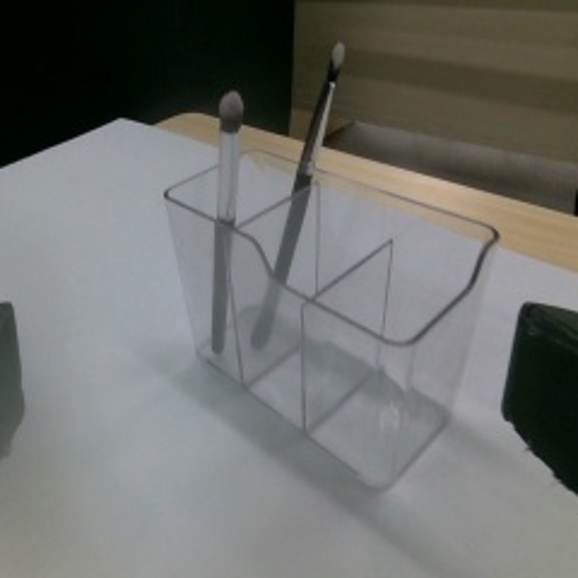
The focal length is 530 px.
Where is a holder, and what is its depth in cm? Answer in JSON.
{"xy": [335, 328], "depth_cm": 18.5}
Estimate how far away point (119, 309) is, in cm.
33.6
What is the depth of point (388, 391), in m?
0.181
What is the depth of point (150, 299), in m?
0.340
